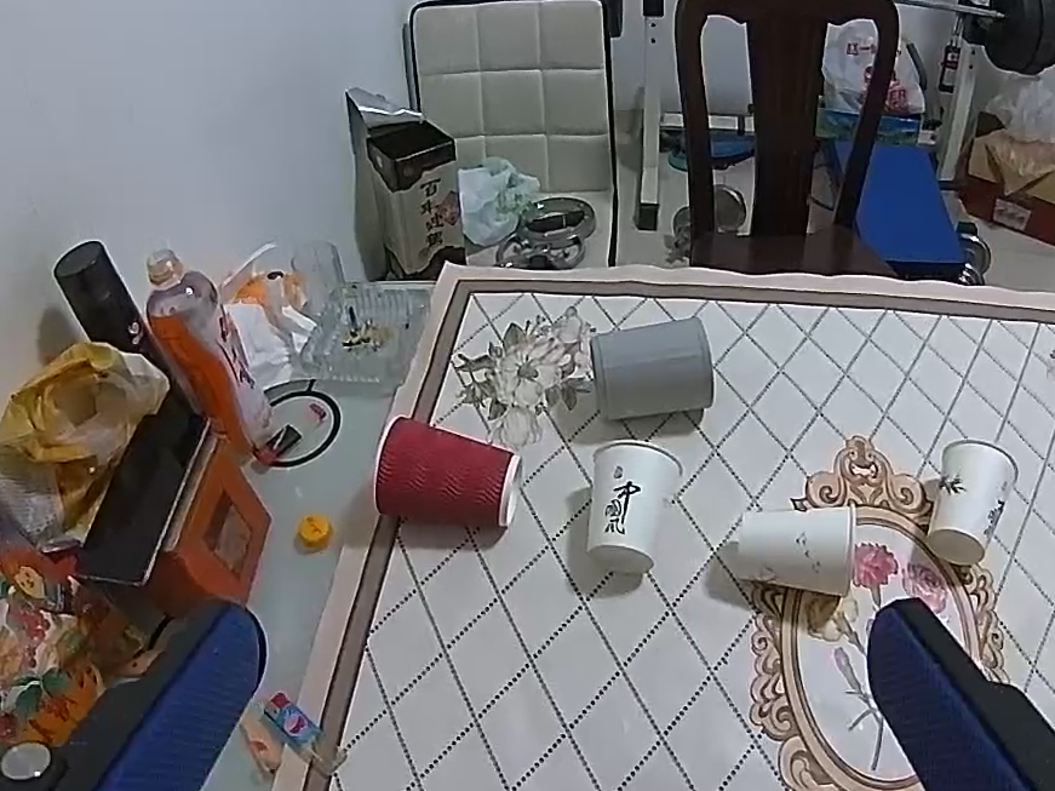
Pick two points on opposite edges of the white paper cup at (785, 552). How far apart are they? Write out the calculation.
Real size ~ 5.9 cm
Endpoints: (785, 587), (787, 510)
Apparent size = sqrt((787 - 785)**2 + (587 - 510)**2) = 77 px
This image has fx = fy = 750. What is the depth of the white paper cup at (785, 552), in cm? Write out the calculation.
Depth = focal length * real size / apparent size = 750 * 5.9 / 77 = 57.5 cm
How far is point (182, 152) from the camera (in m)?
0.745
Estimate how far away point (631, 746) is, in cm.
49.1
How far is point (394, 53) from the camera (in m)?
1.360
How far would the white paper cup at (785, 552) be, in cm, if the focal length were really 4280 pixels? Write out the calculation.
Depth = focal length * real size / apparent size = 4280 * 5.9 / 77 = 327.9 cm
